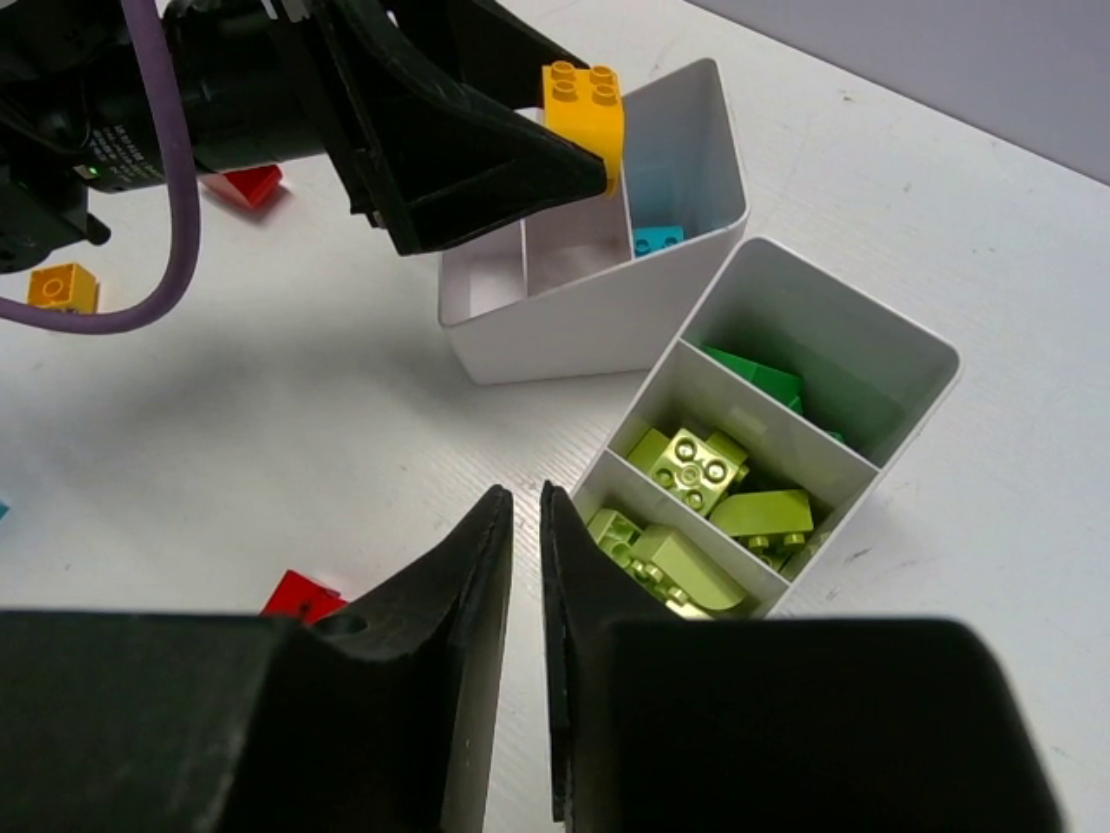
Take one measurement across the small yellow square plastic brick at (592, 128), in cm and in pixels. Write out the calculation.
True size ≈ 3.0 cm
Endpoints: (548, 128), (623, 128)
Size in pixels = 623 − 548 = 75 px
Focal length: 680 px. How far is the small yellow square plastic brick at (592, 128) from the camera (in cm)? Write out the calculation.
Depth = focal length × true size / size in pixels = 680 × 3.0 / 75 = 27.2 cm
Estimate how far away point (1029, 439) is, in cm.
36.4
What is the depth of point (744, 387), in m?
0.27
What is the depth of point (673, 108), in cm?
33.2
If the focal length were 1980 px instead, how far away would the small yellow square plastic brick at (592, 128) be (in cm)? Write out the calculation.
Depth = focal length × true size / size in pixels = 1980 × 3.0 / 75 = 79.2 cm
